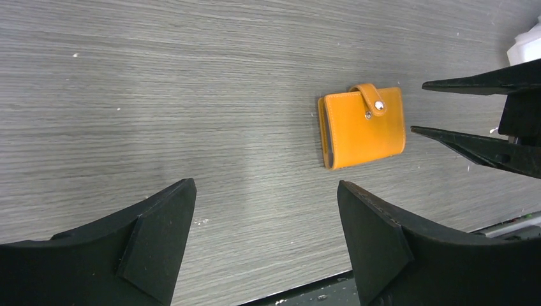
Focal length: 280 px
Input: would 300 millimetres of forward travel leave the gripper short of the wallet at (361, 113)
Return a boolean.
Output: false
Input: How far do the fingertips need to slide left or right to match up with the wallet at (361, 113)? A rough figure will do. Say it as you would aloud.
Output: ninety-eight millimetres right
